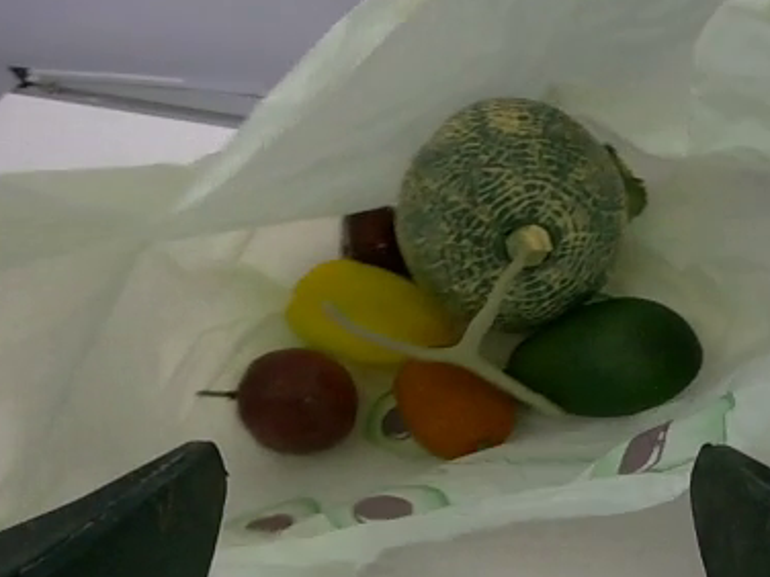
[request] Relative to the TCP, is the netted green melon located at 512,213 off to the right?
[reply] Yes
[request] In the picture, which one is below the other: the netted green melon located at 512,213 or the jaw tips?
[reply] The jaw tips
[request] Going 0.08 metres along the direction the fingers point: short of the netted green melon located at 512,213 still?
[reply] Yes
